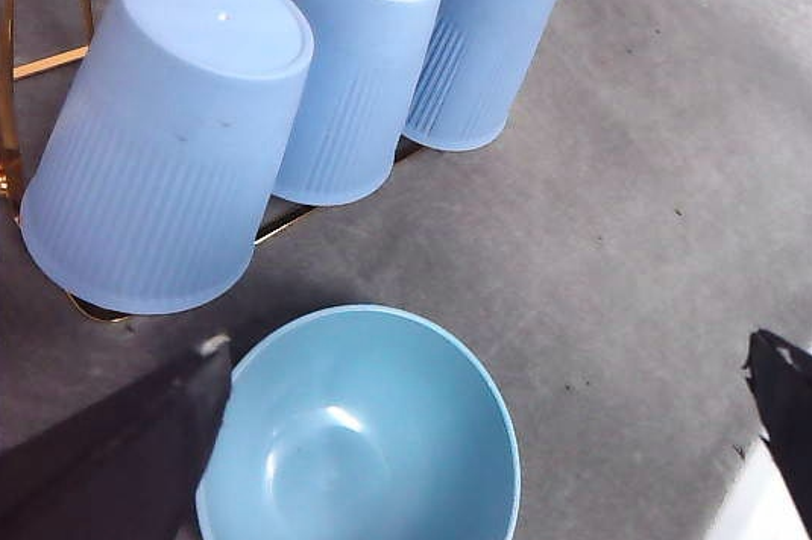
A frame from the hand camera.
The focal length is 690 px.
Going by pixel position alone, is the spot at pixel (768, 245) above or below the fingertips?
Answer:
Above.
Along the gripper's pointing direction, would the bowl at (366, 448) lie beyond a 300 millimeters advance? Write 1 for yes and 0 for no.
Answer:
0
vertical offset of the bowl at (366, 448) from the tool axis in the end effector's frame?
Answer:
137 millimeters down.
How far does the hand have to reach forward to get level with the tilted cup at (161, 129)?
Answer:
94 millimeters.
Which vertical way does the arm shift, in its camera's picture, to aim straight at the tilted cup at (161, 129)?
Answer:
Up.
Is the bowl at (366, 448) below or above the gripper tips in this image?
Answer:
Below.
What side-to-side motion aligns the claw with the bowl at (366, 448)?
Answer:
54 millimeters to the left.
